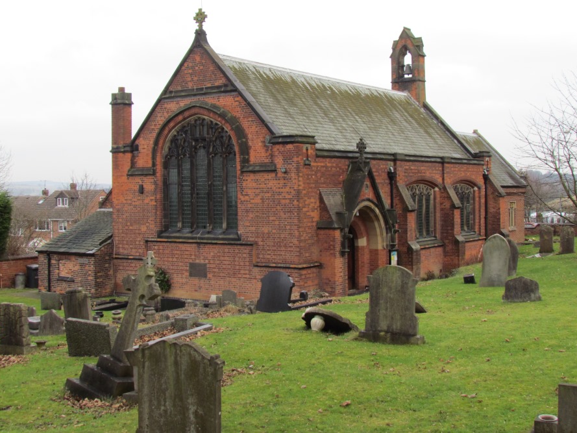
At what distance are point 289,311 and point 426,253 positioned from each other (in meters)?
13.0

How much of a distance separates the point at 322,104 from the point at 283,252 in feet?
25.9

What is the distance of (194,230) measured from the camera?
957 inches

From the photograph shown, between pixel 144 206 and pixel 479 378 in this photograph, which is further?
pixel 144 206

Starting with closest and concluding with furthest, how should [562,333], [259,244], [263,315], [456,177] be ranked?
[562,333] < [263,315] < [259,244] < [456,177]

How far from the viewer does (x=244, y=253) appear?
22.6 m

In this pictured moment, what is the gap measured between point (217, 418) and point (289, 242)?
14363 mm

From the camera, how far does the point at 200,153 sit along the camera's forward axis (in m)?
24.1

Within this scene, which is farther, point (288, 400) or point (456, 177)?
point (456, 177)

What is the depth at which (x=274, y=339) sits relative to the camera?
13062 millimetres

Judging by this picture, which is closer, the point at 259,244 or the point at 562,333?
the point at 562,333

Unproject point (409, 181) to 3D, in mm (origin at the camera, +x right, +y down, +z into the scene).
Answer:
(5136, -1484, 28268)

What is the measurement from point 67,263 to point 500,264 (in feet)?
53.9

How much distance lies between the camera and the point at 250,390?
10.0m

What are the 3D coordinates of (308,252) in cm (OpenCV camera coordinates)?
(66, 119, 2191)

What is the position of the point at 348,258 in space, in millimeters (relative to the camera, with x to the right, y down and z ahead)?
(2261, 1597, 25298)

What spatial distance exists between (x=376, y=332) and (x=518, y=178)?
3431 cm

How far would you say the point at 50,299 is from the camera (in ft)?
69.6

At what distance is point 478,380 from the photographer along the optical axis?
31.6 feet

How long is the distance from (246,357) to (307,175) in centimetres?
1080

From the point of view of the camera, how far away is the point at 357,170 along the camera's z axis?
2369 centimetres

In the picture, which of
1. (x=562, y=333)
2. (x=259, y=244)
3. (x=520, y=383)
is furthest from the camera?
(x=259, y=244)

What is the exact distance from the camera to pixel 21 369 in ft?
41.6
